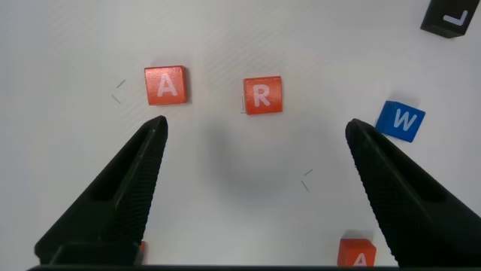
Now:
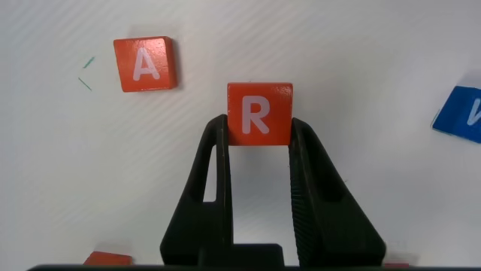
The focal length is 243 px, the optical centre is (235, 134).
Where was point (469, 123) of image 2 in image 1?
[395, 125]
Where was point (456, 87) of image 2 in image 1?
[386, 101]
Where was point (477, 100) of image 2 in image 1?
[398, 109]
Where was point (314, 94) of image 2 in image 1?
[288, 106]
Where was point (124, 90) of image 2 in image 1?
[149, 104]
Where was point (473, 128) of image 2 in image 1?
[398, 129]
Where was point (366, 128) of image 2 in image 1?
[327, 131]
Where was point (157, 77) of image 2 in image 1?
[175, 94]
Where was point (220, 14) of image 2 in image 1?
[220, 50]
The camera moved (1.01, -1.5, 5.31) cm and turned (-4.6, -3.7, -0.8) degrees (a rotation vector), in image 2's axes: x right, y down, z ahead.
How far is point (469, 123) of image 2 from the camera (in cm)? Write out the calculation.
Match in image 1: (395, 125)
Lens distortion: small
With the camera's turn undone = (395, 125) rotated by (4.6, 3.7, 0.8) degrees = (420, 107)
Shift in x = 420 − 469 = -49 px
Pixels from centre = 420 − 235 = 185 px
Depth = (focal length × move right − pixels from centre × move ahead) ÷ shift = (243 × 1.01 − 185 × 5.31) ÷ (-49) = (245.43 − 982.35) ÷ (-49) = -736.92 ÷ (-49) = 15.0 cm
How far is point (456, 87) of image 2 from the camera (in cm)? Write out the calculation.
Match in image 1: (386, 101)
Lens distortion: small
With the camera's turn undone = (386, 101) rotated by (4.6, 3.7, 0.8) degrees = (412, 81)
Shift in x = 412 − 456 = -44 px
Pixels from centre = 412 − 235 = 177 px
Depth = (focal length × move right − pixels from centre × move ahead) ÷ shift = (243 × 1.01 − 177 × 5.31) ÷ (-44) = (245.43 − 939.87) ÷ (-44) = -694.44 ÷ (-44) = 15.8 cm
